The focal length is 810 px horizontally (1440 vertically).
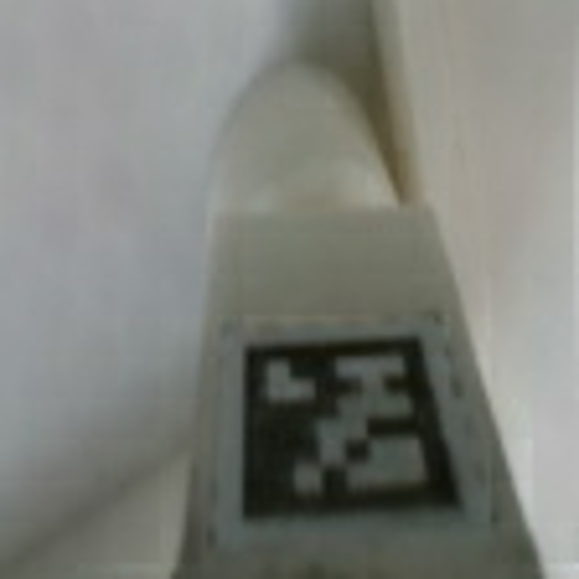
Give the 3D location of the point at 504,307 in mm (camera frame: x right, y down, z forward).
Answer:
(34, 2, 131)

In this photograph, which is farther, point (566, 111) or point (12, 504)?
point (12, 504)

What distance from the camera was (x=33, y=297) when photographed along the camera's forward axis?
0.144 meters

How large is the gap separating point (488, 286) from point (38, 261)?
0.076m

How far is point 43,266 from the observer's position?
14.3cm

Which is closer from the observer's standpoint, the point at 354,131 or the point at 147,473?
the point at 354,131

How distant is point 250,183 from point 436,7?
3.2 centimetres

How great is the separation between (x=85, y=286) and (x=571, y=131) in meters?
0.083

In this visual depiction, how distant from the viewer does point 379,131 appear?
0.144 m

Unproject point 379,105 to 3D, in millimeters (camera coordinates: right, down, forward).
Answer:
(16, -18, 144)

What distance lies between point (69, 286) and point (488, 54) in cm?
7.5

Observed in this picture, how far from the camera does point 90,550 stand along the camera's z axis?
0.494ft

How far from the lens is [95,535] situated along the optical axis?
152mm

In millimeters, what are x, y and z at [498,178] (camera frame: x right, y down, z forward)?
(32, -10, 124)

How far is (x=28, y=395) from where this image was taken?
0.149 m

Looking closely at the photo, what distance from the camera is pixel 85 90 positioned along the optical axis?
136 millimetres

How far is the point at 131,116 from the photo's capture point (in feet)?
0.455

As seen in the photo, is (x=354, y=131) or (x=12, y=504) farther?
(x=12, y=504)

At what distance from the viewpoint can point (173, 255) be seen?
0.146m
